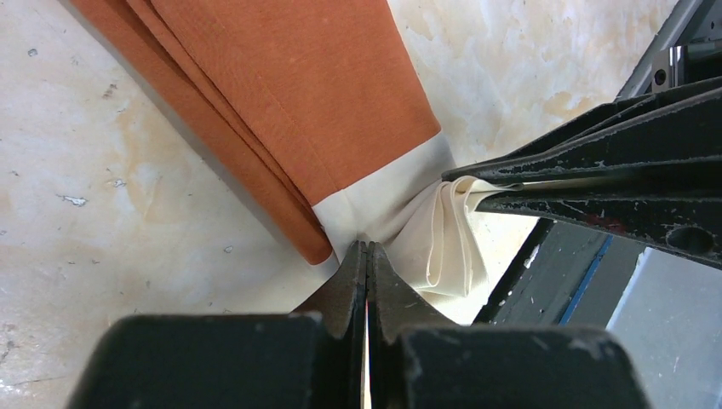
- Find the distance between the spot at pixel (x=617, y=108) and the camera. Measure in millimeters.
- 150 millimeters
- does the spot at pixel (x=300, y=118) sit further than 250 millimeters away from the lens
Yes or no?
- no
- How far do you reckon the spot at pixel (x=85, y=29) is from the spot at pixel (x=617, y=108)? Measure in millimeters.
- 188 millimeters
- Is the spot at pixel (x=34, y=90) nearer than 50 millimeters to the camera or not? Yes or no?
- no
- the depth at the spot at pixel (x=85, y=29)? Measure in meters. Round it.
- 0.10 meters
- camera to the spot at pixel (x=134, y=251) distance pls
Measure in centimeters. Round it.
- 12 centimeters
